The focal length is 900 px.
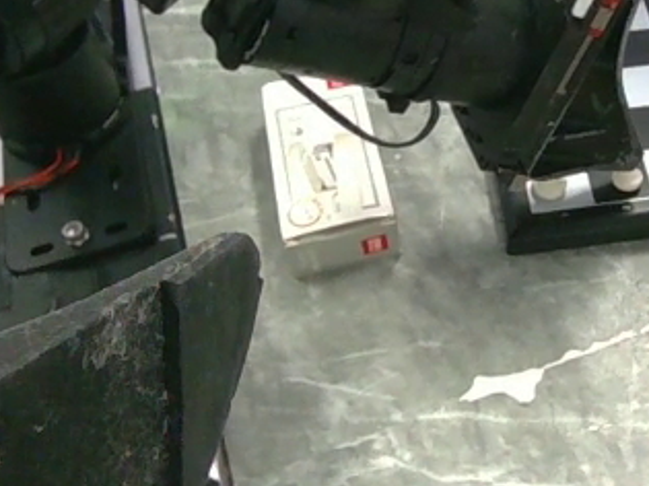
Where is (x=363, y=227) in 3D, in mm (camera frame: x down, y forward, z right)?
(-8, 439, 20)

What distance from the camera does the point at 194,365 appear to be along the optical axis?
133 mm

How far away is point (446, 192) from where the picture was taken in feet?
1.572

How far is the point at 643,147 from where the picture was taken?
454mm

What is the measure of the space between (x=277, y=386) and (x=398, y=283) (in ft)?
0.244

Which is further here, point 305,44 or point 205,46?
point 205,46

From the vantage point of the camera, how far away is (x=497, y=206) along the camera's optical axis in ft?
1.536

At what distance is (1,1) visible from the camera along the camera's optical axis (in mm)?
416

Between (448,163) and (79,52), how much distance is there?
195 mm

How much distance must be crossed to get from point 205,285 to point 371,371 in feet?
0.980

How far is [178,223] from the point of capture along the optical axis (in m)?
0.499

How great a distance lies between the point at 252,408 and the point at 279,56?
0.176 metres

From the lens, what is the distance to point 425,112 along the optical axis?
0.517 m

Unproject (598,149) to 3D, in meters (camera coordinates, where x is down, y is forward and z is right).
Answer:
(-0.043, 0.403, 0.127)

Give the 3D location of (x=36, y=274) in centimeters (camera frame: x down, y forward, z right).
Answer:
(1.3, 48.4, -13.5)

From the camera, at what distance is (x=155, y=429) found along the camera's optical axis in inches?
4.83

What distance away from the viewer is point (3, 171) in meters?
0.521

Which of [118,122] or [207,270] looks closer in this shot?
[207,270]

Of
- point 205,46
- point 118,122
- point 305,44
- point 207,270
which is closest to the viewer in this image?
point 207,270

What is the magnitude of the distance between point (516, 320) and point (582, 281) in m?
0.039

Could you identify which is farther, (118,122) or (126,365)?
(118,122)

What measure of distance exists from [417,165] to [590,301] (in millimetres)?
126

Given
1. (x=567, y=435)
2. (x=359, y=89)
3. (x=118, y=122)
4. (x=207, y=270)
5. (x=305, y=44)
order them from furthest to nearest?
(x=118, y=122) → (x=359, y=89) → (x=567, y=435) → (x=305, y=44) → (x=207, y=270)
